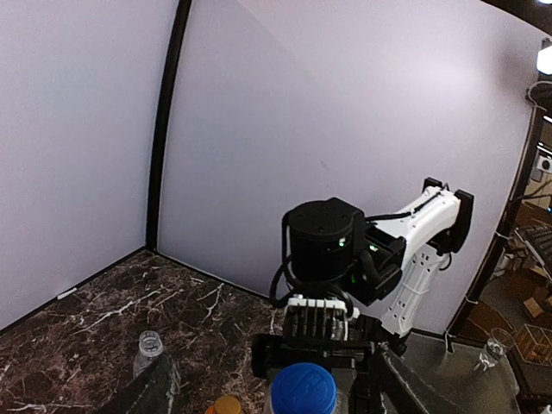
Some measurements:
Turn the picture upside down. Is the bottle located at (150,345) now to the left or right of the blue cap located at (304,387)?
A. right B. left
A

After a left-right flip of the image, is the bottle located at (150,345) to the left or right of the blue cap located at (304,387)?
A. right B. left
A

